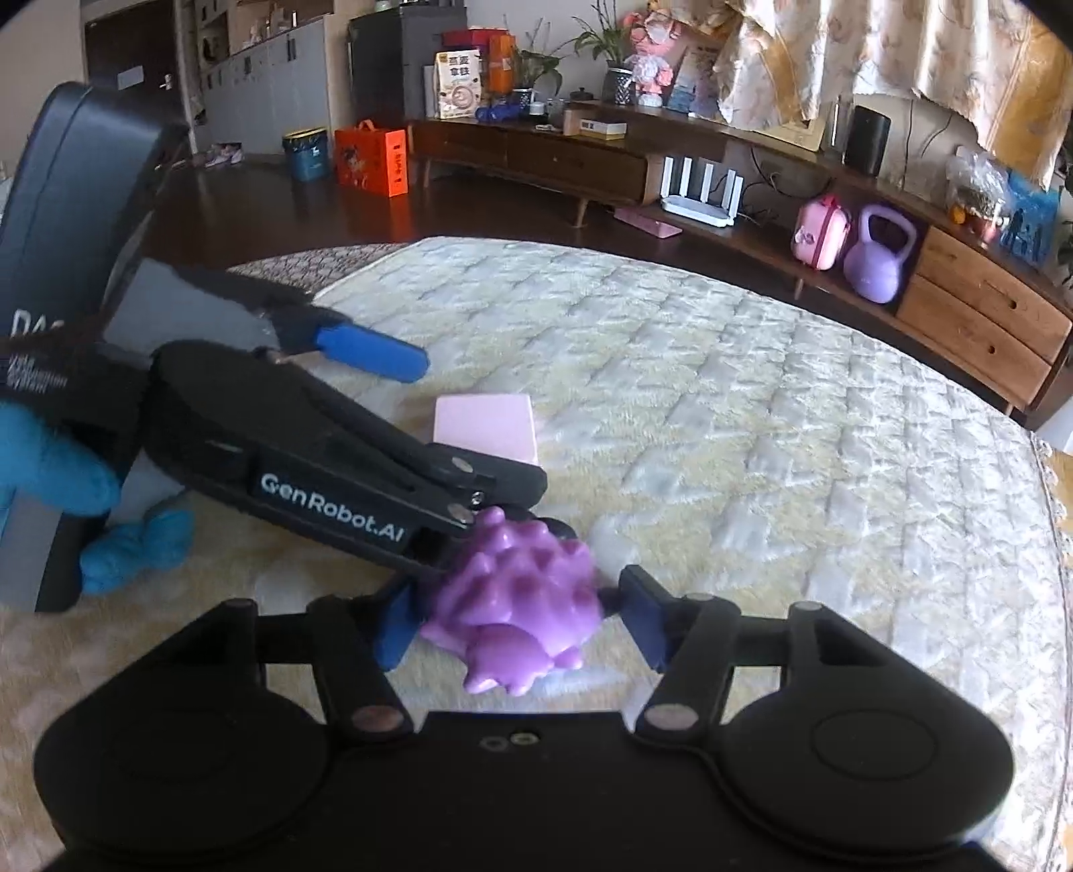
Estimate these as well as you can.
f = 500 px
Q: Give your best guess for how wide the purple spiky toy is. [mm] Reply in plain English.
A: 41 mm
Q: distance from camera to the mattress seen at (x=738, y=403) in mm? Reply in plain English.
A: 241 mm or so.
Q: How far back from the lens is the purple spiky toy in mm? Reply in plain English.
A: Its depth is about 120 mm.
